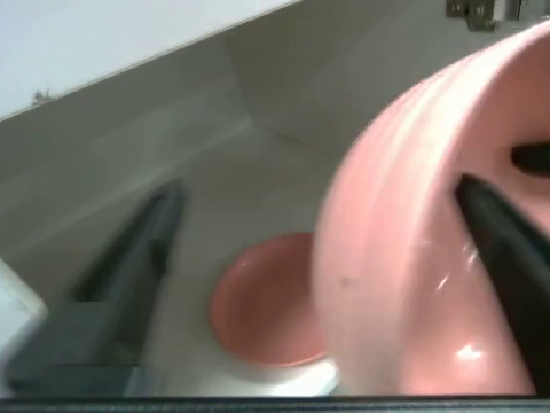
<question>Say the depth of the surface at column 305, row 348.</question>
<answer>Roughly 0.338 metres</answer>
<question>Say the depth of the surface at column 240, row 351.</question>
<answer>Roughly 0.349 metres</answer>
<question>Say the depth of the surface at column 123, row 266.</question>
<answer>Roughly 0.091 metres</answer>
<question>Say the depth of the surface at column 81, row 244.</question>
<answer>Roughly 0.565 metres</answer>
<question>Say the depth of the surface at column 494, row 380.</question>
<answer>Roughly 0.153 metres</answer>
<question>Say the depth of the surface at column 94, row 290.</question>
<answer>Roughly 0.086 metres</answer>
